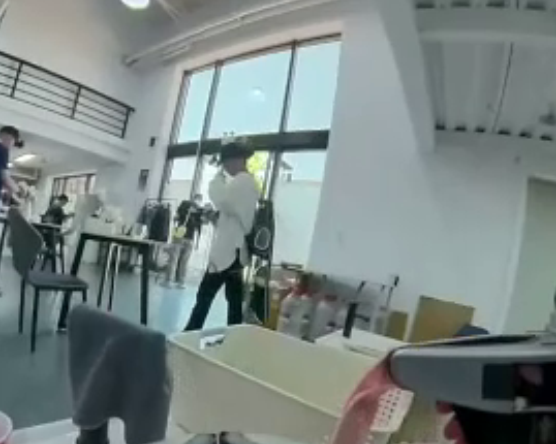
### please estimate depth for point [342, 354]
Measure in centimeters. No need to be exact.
Roughly 55cm.

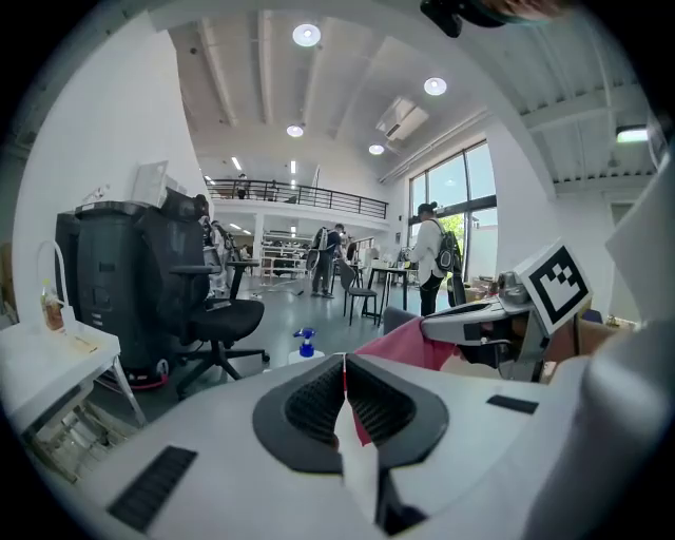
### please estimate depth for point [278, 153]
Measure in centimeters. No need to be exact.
Roughly 502cm.

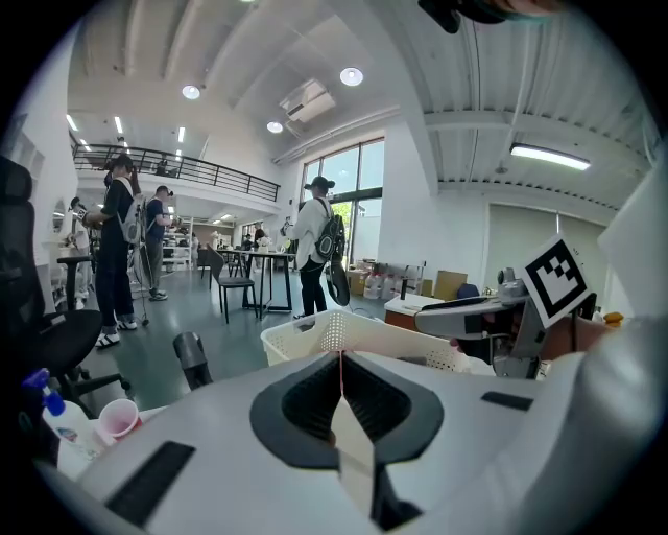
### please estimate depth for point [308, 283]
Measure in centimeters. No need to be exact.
Roughly 166cm.

